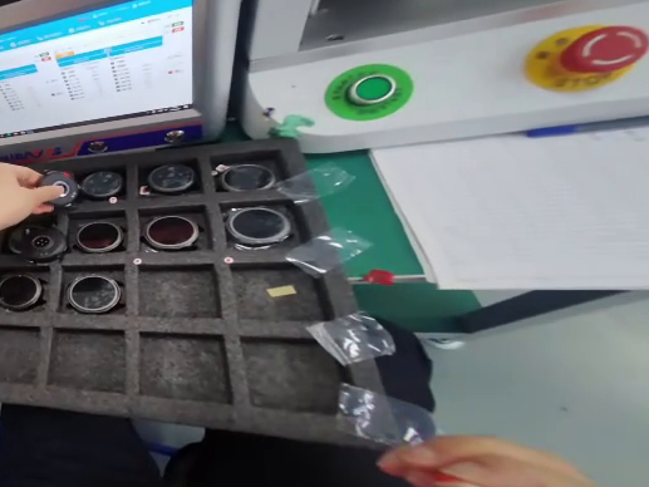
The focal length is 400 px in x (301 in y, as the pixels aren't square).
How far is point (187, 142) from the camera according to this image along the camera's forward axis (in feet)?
1.40

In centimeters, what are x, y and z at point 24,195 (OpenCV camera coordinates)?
(-19.1, -4.9, 26.2)

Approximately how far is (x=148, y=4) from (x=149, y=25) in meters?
0.02

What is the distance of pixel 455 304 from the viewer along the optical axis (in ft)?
3.41

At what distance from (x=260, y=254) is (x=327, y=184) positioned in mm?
95

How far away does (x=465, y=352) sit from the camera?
113.8 centimetres

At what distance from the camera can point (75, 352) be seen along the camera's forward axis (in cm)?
29.3

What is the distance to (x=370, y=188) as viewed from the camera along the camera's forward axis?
0.45 meters

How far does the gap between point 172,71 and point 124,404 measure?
0.35 metres

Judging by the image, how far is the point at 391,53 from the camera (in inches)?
17.14

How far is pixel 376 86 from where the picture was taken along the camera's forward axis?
425 millimetres

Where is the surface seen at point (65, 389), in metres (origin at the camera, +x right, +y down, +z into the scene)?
(-0.154, 0.148, 0.266)

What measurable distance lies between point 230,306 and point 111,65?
0.901 ft

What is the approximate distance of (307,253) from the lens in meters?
0.36

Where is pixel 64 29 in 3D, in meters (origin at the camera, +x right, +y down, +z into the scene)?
(-0.155, -0.217, 0.262)

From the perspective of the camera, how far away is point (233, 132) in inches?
18.63
